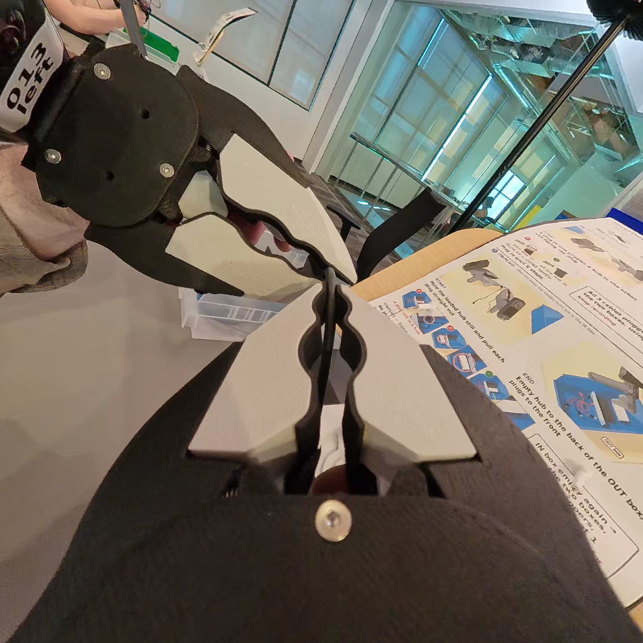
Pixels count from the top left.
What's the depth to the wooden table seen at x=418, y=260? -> 36.1 cm
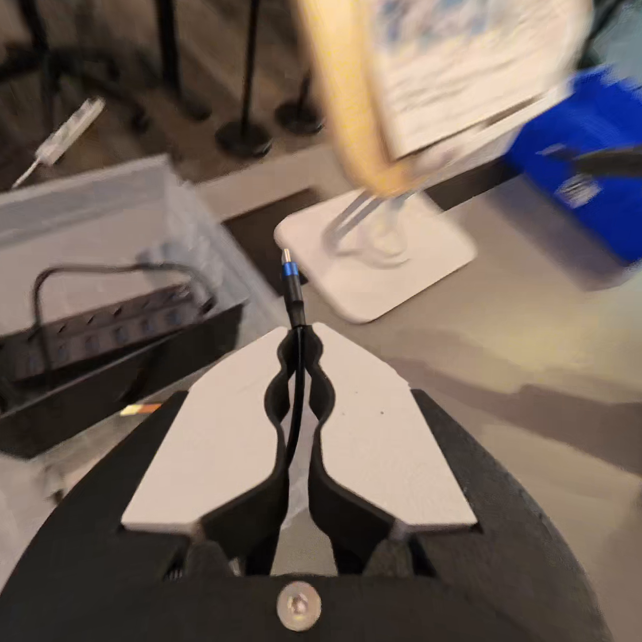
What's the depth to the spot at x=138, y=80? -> 179.0 cm
